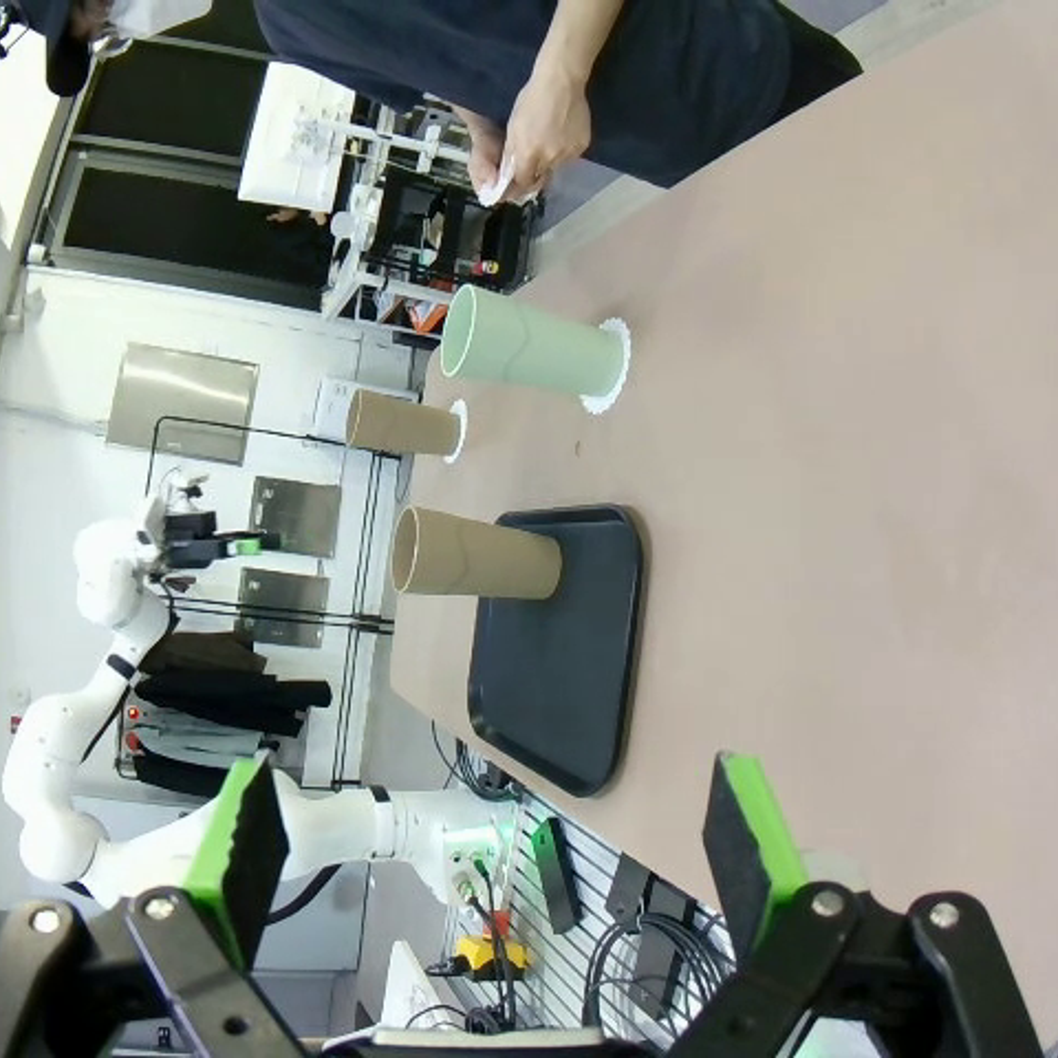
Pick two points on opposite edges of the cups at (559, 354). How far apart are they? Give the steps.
Actual span ~ 18.4 cm
Endpoints: (443, 325), (629, 372)
Apparent span = sqrt((629 - 443)**2 + (372 - 325)**2) = 192 px
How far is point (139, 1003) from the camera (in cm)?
9.0
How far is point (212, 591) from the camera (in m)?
4.443
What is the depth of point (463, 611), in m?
1.053
